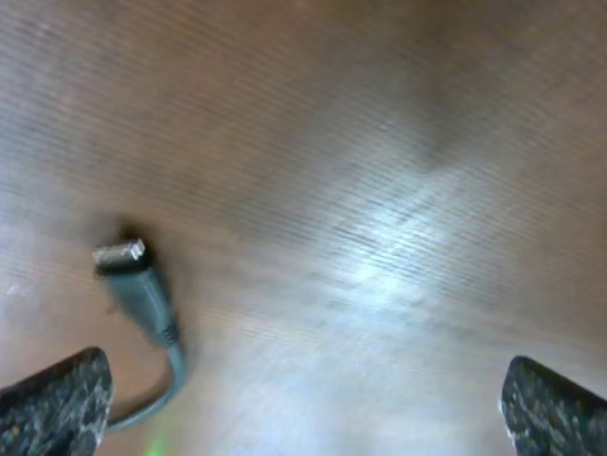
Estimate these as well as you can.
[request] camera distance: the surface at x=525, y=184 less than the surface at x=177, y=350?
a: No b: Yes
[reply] b
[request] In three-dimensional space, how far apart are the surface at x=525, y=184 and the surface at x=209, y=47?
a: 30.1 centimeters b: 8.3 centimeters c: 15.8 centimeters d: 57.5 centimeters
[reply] b
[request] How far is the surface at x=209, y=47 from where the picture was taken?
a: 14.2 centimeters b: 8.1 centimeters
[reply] b
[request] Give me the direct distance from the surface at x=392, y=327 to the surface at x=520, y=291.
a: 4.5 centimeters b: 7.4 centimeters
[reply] a
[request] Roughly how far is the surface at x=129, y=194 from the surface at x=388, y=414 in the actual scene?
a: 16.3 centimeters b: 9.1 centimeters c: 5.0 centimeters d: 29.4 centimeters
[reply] a
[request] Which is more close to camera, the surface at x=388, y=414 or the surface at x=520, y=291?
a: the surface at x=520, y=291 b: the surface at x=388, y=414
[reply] a
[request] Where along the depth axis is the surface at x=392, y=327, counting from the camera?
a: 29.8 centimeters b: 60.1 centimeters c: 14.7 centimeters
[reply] c
